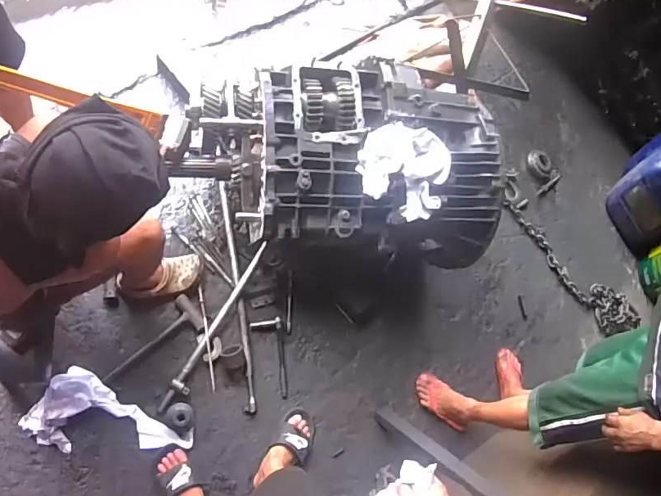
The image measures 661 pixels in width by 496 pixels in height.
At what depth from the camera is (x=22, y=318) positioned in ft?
3.378

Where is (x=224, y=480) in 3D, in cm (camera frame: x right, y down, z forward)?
(-28.0, 69.5, 136.6)

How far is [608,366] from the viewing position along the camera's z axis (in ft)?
3.627

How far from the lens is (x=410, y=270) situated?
1724 mm

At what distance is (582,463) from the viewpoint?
1.312 meters

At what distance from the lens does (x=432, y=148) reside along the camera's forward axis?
1319mm

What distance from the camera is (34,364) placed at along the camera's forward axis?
43.65 inches

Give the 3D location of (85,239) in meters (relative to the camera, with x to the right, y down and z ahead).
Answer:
(-0.341, -0.013, 0.644)

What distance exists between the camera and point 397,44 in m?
1.995

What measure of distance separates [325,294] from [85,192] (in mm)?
1042

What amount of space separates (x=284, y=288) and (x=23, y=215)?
997 millimetres

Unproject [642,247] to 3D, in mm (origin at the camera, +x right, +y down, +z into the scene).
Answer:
(1558, -12, 2098)

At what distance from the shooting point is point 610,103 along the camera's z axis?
87.14 inches

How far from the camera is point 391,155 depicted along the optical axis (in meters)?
1.289
